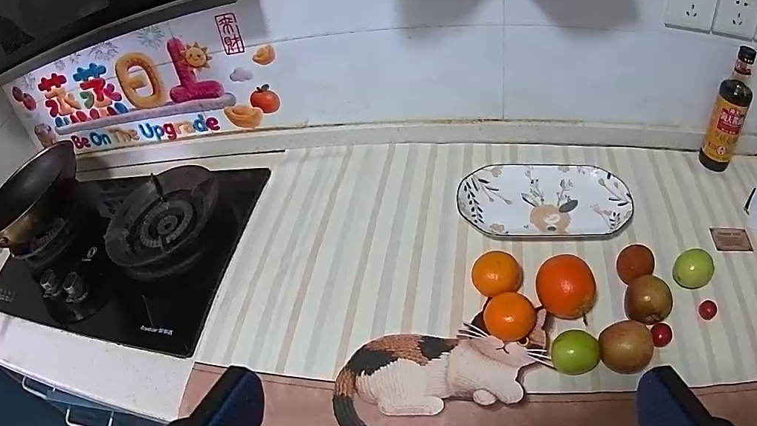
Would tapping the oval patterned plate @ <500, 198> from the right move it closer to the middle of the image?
yes
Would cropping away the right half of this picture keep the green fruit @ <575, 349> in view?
no
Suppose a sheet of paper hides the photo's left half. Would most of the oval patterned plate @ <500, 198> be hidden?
no
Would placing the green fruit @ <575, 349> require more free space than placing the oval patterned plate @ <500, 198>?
no
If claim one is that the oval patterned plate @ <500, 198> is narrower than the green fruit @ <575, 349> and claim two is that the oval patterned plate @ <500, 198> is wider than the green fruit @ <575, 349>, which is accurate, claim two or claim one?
claim two
